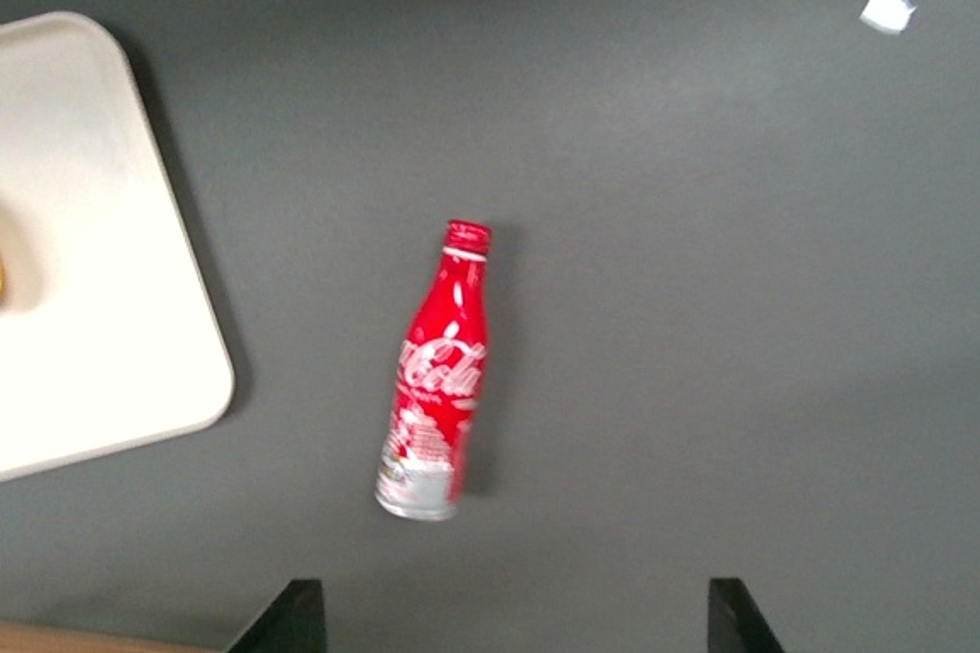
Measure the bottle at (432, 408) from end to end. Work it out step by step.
Real span ~ 18.5 cm
Opposite edges: (412, 518), (468, 223)
Span in the image = sqrt((468 - 412)**2 + (518 - 223)**2) = 300 px
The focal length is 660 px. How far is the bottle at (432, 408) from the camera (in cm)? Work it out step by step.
Distance from the camera = focal length * real span / span in the image = 660 * 18.5 / 300 = 40.7 cm
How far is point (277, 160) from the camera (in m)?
0.416
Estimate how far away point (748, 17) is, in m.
0.408
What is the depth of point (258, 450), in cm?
44.3
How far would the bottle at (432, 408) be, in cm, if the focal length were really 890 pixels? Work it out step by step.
Distance from the camera = focal length * real span / span in the image = 890 * 18.5 / 300 = 54.9 cm
